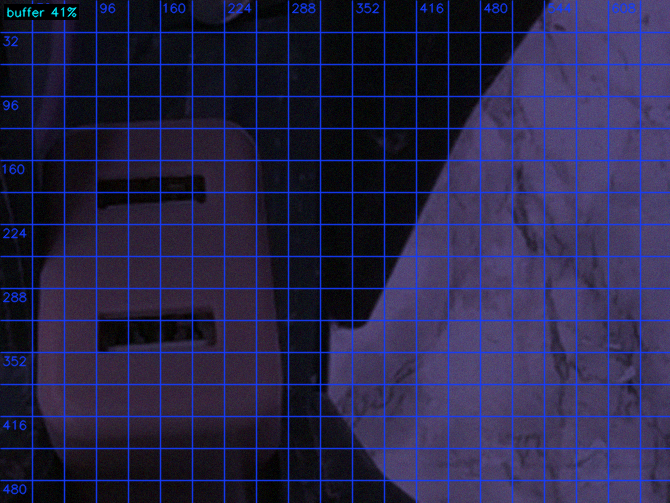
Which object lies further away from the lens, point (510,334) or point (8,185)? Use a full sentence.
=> Comparing how far point (510,334) and point (8,185) are from the camera, the farther is point (510,334).
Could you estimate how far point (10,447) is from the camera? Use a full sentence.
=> The camera depth at point (10,447) is 11.0 cm.
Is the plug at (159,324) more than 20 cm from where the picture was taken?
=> Nope
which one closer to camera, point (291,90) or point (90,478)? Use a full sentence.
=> Between point (291,90) and point (90,478), the one that comes first in depth is point (90,478).
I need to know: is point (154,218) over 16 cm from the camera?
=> Nope
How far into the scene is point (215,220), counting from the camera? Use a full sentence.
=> The camera is separated from point (215,220) by 11.5 cm.
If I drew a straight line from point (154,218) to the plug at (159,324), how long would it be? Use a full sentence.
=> Point (154,218) and the plug at (159,324) sit about 1.3 cm from each other.
